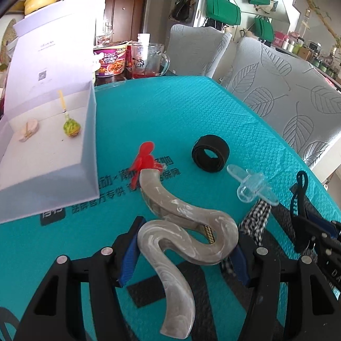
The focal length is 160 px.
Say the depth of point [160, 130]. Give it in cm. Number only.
24.2
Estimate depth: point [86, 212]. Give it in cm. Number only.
15.1
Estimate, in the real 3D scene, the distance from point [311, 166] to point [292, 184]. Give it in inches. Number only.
8.9
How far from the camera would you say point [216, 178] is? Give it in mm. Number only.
194
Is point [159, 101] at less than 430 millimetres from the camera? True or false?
True.
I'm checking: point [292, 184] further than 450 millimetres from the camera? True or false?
False.
